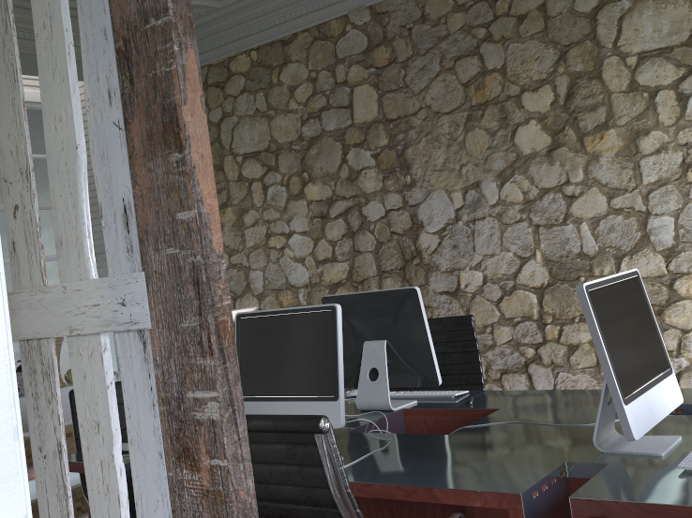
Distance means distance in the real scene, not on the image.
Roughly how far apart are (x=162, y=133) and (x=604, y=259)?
9.58 feet

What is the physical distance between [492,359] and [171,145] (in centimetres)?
312

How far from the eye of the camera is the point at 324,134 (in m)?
4.96

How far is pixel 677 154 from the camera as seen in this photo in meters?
3.84

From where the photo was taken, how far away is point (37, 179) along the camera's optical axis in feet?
16.5

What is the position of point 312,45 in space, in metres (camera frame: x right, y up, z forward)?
(-0.20, 1.29, 4.94)

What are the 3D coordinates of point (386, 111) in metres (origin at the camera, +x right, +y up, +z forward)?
(0.23, 0.84, 4.70)

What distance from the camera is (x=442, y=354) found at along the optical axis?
13.2 feet

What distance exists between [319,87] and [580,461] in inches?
124

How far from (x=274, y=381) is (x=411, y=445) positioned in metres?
0.55

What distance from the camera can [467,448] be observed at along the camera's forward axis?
8.65 feet

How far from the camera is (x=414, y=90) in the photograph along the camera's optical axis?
4578 millimetres

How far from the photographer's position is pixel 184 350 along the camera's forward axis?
165 cm

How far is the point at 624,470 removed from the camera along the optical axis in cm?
220

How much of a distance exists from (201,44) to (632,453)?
4.02m

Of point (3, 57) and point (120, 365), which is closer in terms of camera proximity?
point (120, 365)

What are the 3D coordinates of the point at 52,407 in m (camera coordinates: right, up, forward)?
(-0.69, -0.35, 1.93)

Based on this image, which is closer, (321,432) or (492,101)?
(321,432)

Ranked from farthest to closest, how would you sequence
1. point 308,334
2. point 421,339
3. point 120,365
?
point 421,339 → point 308,334 → point 120,365

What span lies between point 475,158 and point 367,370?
1492 mm

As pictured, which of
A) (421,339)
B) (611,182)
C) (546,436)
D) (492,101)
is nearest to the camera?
(546,436)

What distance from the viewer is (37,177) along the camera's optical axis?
5031mm

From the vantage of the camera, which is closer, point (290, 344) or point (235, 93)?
point (290, 344)
